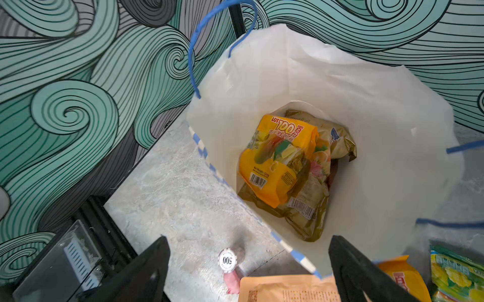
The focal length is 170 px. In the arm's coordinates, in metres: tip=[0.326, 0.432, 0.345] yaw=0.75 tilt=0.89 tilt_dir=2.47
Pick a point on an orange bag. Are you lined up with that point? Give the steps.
Orange bag: pixel (277, 159)
Where the gripper would land if it went straight down: (273, 231)
Error right in the image ≈ 0.021 m
Error up in the image ≈ 0.131 m
Image right, in the arm's axes = (cos(yaw), sin(yaw)) = (cos(0.75), sin(0.75)) = (0.732, 0.682)
Image up, in the arm's axes = (-sin(yaw), cos(yaw)) = (-0.682, 0.732)
Move = error right × image right + error up × image up = 0.021 × (0.732, 0.682) + 0.131 × (-0.682, 0.732) = (-0.074, 0.110) m
Target = tip + move = (0.326, 0.432) + (-0.074, 0.110) = (0.252, 0.542) m
Distance to move = √((-0.074)² + 0.110²) = 0.133 m
Lined up (within 0.02 m)? 0.133 ≥ 0.02, so no
